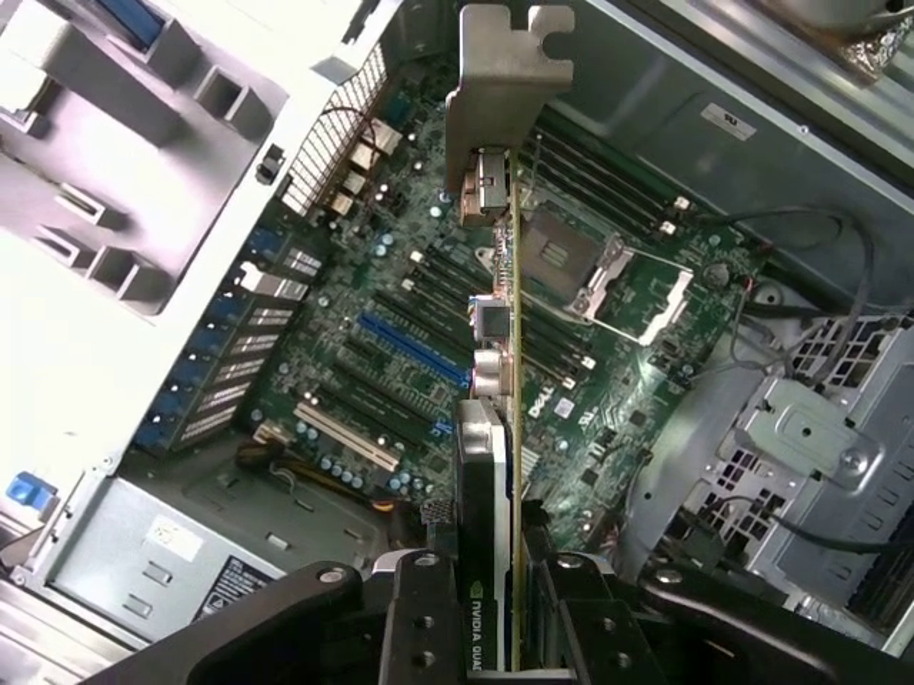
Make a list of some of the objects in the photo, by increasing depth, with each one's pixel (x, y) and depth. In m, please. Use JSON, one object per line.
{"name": "green motherboard", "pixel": [364, 386], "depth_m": 0.427}
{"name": "grey plastic panel", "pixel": [687, 454], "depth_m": 0.450}

